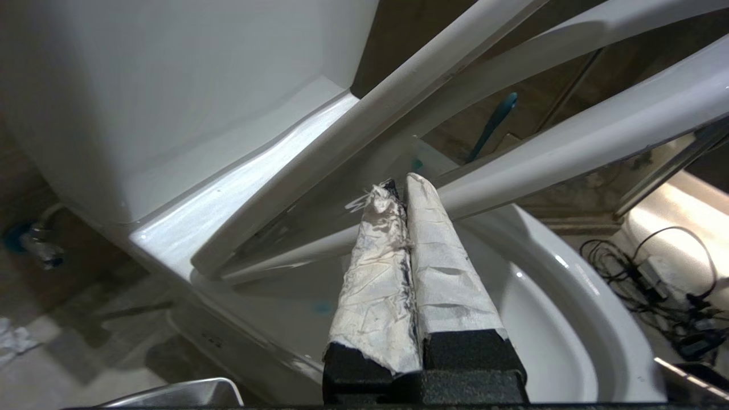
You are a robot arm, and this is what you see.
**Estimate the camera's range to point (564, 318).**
The depth is 544 mm.

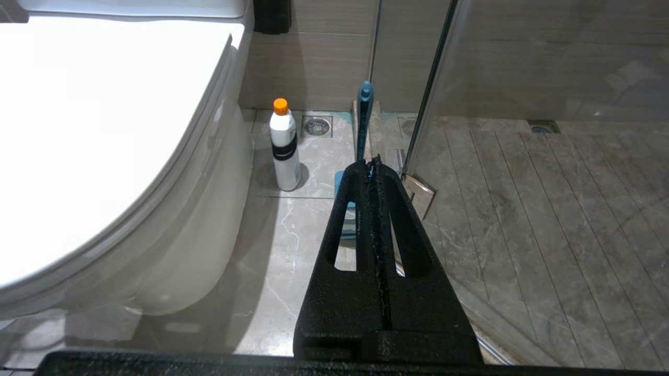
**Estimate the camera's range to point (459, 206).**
The depth is 481 mm.

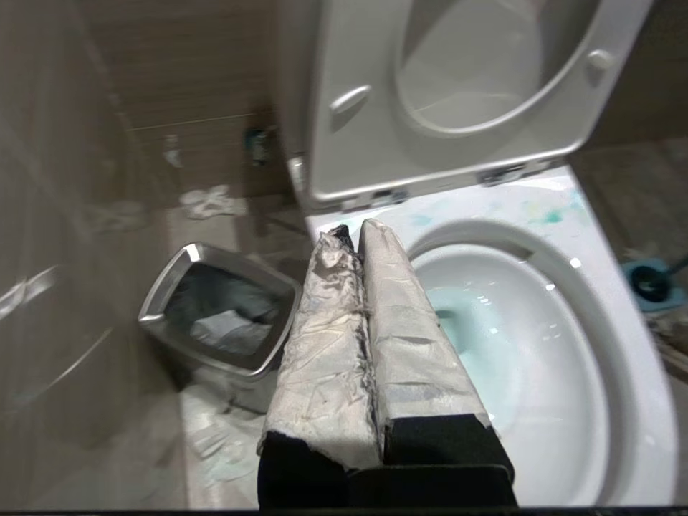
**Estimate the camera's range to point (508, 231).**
The depth is 681 mm.

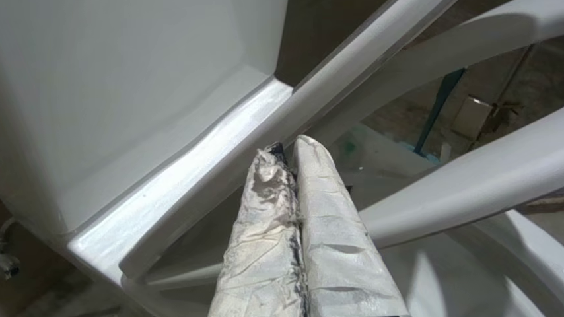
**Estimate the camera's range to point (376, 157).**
The depth is 598 mm.

